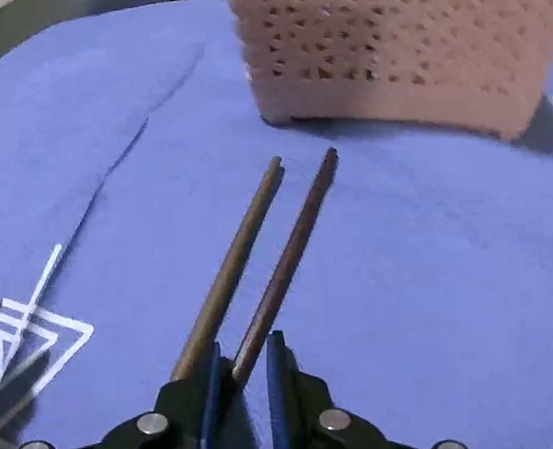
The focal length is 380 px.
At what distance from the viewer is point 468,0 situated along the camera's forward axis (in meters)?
0.133

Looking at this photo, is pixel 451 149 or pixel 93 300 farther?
pixel 451 149

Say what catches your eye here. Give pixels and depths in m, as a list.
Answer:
- pink perforated basket (395, 31): 0.155 m
- blue tablecloth (426, 299): 0.143 m

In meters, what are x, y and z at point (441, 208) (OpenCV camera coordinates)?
(0.077, -0.008, 0.167)

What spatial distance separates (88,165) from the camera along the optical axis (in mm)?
218

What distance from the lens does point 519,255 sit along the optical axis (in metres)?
0.147

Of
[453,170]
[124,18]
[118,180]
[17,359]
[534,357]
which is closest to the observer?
[534,357]

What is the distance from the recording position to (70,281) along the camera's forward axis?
6.56 inches

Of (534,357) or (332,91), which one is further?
(332,91)

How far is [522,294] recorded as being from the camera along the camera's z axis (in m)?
0.137

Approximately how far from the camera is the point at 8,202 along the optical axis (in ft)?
0.692

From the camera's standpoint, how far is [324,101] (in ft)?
0.643

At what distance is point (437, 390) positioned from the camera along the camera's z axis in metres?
0.121

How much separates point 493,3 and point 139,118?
8.67 inches

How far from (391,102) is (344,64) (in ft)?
0.108

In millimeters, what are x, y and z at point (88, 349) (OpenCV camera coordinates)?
(-81, 53, 145)

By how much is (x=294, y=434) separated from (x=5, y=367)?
0.154 m

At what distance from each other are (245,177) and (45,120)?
198mm
